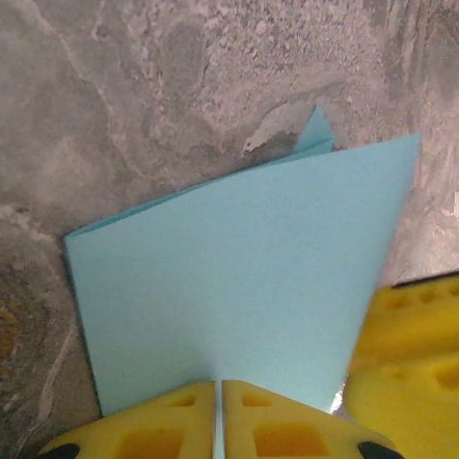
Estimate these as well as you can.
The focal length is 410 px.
The light-blue paper sheet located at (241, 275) has a depth from the camera of 9.2 cm.
The lateral shift required before the jaws line up with the light-blue paper sheet is 0.5 cm right.
In the gripper's frame, the light-blue paper sheet sits relative to its pointing line, up or down, at 2.7 cm up.
